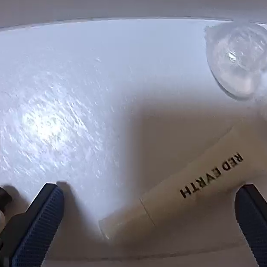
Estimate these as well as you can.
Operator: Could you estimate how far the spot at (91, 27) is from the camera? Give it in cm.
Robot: 12.9 centimeters
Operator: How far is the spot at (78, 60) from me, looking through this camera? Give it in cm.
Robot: 12.5 centimeters
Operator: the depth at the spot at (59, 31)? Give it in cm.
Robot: 12.6 centimeters
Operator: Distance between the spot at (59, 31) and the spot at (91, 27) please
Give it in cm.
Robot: 1.7 centimeters
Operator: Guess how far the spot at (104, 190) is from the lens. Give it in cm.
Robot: 12.3 centimeters
